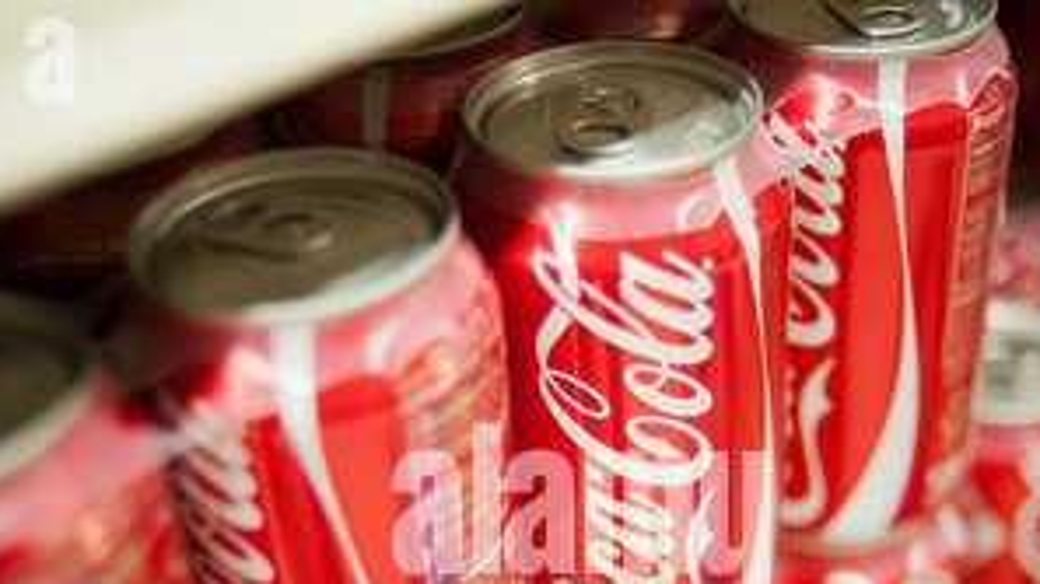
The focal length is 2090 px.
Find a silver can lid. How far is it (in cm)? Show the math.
Position in the image: (292, 236)
Edges: (127, 257), (456, 211)
Span in pixels = sqrt((456 - 127)^2 + (257 - 211)^2) = 332 px
True span ≈ 5.6 cm
Depth = focal length * true span / span in pixels = 2090 * 5.6 / 332 = 35.3 cm
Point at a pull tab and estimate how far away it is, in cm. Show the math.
Position in the image: (267, 229)
Edges: (197, 225), (337, 232)
Span in pixels = sqrt((337 - 197)^2 + (232 - 225)^2) = 140 px
True span ≈ 2.4 cm
Depth = focal length * true span / span in pixels = 2090 * 2.4 / 140 = 35.8 cm
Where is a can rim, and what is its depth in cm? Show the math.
Position in the image: (292, 169)
Edges: (127, 250), (460, 215)
Span in pixels = sqrt((460 - 127)^2 + (250 - 215)^2) = 335 px
True span ≈ 5.6 cm
Depth = focal length * true span / span in pixels = 2090 * 5.6 / 335 = 34.9 cm
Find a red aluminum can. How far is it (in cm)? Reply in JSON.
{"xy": [341, 484], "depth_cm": 33.5}
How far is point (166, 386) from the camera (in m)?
0.33
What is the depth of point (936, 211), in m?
0.41
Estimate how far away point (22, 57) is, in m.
0.27
